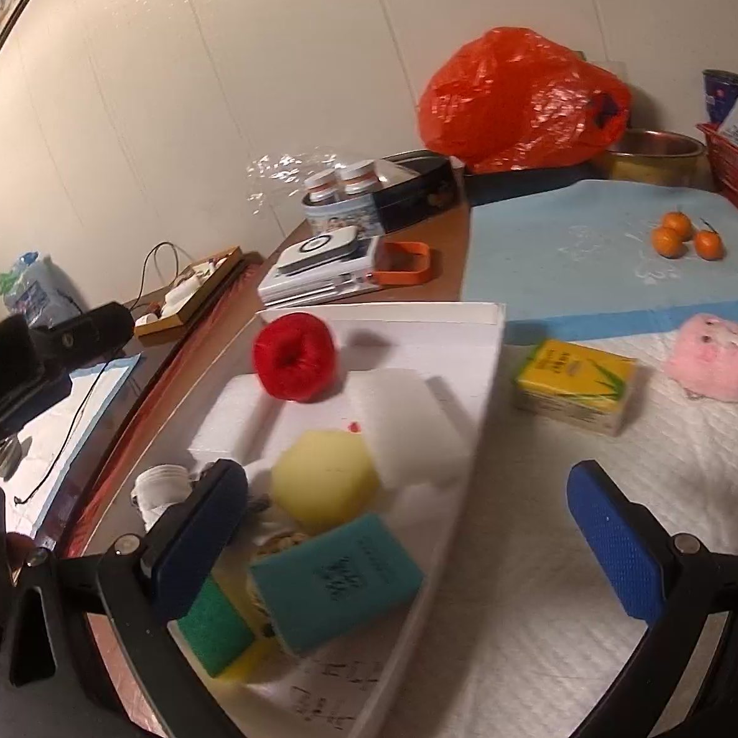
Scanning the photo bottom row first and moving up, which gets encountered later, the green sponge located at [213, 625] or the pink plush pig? the pink plush pig
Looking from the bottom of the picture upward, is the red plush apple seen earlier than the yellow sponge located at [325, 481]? no
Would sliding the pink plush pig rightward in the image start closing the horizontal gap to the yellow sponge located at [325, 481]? no
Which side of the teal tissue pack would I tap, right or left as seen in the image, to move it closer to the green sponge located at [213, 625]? right
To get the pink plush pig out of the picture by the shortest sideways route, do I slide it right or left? right
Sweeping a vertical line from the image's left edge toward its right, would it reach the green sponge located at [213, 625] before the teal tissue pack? yes
